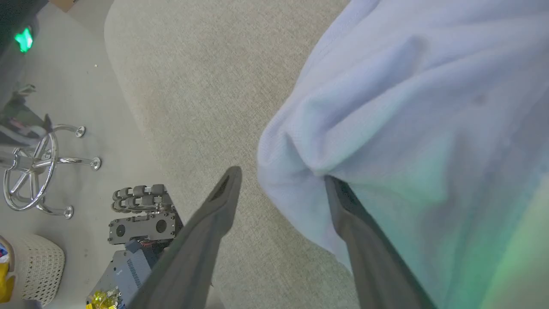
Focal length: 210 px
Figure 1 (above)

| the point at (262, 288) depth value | 12.3 cm |
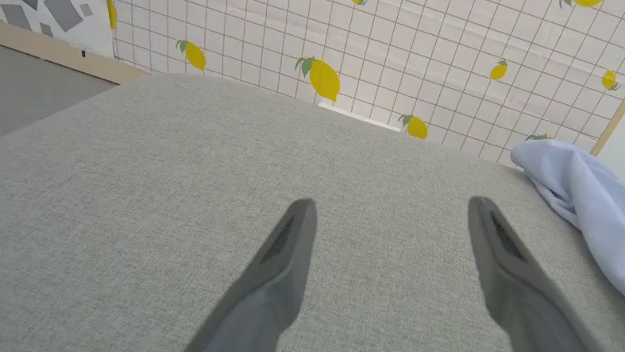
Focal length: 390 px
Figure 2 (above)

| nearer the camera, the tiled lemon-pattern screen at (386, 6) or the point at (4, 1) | the tiled lemon-pattern screen at (386, 6) |
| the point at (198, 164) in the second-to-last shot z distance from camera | 15.6 cm |
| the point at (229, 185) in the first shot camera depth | 9.4 cm |
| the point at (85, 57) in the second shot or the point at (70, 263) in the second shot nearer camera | the point at (70, 263) in the second shot |
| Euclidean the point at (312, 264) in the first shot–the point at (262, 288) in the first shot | 3.4 cm |
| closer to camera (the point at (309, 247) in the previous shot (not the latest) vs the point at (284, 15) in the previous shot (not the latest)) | the point at (309, 247) in the previous shot (not the latest) |
